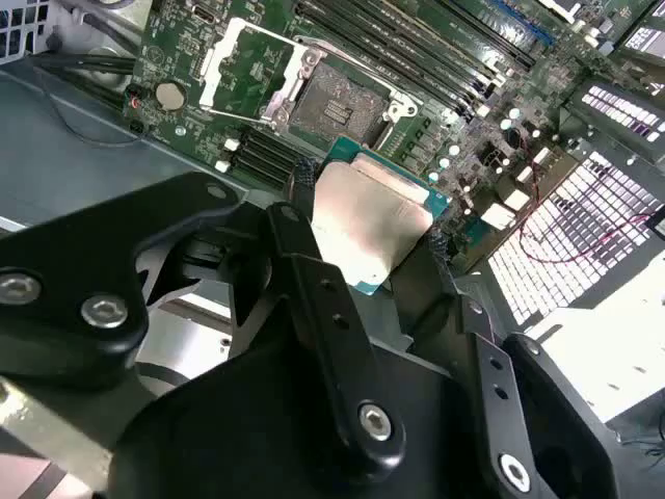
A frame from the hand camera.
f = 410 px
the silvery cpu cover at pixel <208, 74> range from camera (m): 0.251
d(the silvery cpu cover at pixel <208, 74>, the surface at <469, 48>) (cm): 17.4
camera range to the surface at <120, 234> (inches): 3.1
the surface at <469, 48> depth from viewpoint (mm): 279
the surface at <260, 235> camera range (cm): 10.8
